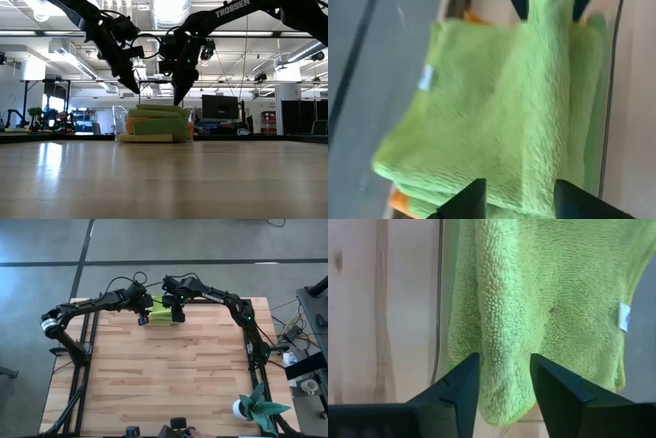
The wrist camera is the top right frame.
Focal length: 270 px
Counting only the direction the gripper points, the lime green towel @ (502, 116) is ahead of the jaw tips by 9.3cm.
